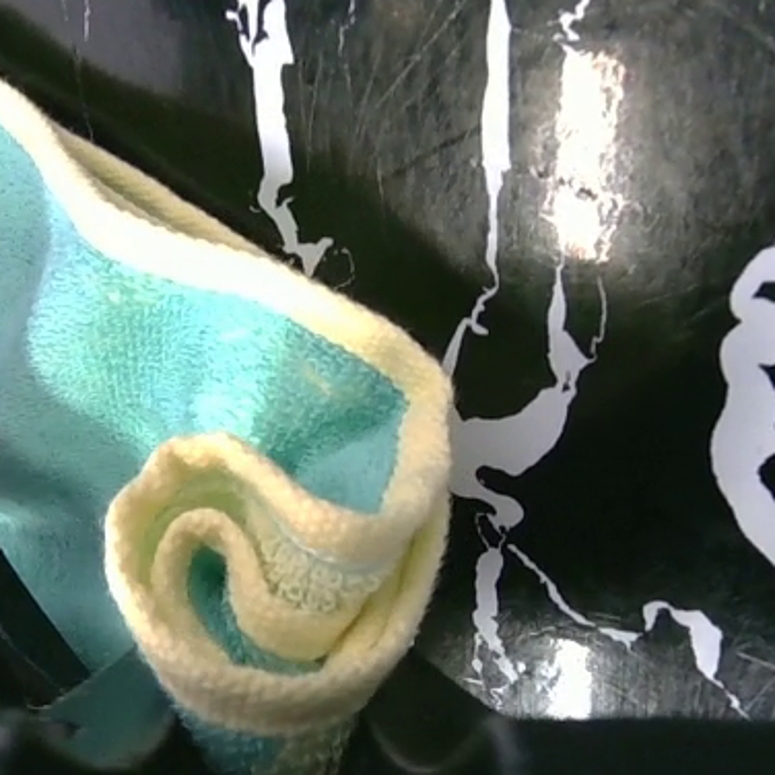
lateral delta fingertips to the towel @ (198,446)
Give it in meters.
Left by 0.008 meters.

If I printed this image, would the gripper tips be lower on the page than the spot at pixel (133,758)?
No.

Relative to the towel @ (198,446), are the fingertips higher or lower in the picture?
Lower.

